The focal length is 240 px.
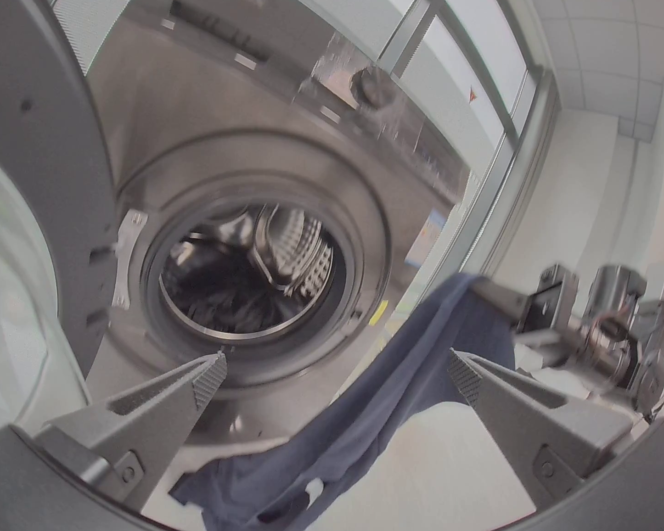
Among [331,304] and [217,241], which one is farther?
[217,241]

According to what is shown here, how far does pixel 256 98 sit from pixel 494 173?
2311 mm

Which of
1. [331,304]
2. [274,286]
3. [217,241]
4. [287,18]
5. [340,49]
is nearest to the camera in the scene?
[287,18]

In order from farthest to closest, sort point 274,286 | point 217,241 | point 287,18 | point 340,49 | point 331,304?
point 274,286 > point 217,241 > point 331,304 > point 340,49 > point 287,18

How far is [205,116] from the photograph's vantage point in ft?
0.642

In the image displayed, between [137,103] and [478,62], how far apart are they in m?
2.024

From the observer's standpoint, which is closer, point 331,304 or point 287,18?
point 287,18

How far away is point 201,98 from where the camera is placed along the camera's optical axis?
18.4 cm

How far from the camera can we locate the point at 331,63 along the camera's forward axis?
0.213 m

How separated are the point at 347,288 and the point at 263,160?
245 millimetres

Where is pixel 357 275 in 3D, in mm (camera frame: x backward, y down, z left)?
(-410, 18, -43)

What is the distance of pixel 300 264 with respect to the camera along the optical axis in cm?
70.5

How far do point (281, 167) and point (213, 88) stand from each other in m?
0.118

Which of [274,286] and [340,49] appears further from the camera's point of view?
[274,286]

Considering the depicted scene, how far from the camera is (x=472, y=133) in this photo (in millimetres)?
1492

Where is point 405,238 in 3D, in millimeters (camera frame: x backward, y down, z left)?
(-412, -46, -130)

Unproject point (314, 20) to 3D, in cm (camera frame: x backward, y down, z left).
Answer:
(-18.4, -27.3, 2.0)

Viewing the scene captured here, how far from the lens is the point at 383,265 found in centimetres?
42.3

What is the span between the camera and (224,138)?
0.716 feet

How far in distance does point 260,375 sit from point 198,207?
12.51 inches

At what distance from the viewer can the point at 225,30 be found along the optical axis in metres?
0.154

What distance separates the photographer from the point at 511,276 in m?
2.052

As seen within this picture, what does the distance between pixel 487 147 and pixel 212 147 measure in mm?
2254
